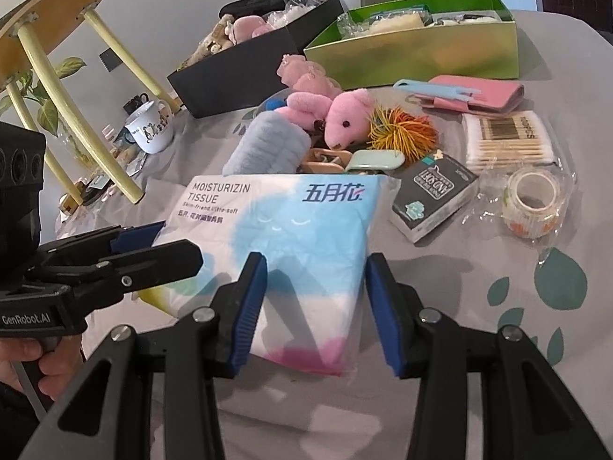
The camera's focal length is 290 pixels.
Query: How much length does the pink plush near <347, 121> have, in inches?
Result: I'd put the pink plush near <347, 121> at 2.2 inches.
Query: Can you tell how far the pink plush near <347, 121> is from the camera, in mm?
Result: Around 252 millimetres.
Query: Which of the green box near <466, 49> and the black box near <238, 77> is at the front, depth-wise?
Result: The green box is nearer.
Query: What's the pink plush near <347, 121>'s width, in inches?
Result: 1.5 inches or so.
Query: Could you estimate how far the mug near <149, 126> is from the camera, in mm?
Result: It's about 486 millimetres away.
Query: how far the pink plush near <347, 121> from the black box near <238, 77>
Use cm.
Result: About 26.7 centimetres, straight-line.
